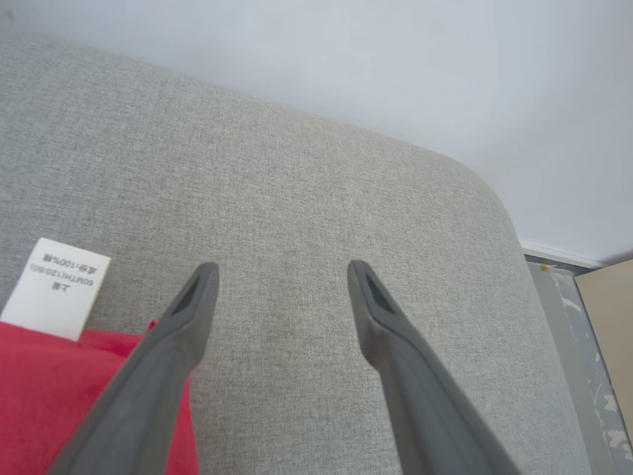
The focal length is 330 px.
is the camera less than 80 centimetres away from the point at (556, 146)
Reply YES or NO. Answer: YES
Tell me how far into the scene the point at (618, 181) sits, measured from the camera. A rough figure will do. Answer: roughly 57 centimetres
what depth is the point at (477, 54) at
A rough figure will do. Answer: roughly 36 centimetres
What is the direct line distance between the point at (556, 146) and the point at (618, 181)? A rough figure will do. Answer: roughly 19 centimetres
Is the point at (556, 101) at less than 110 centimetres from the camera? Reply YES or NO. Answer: YES
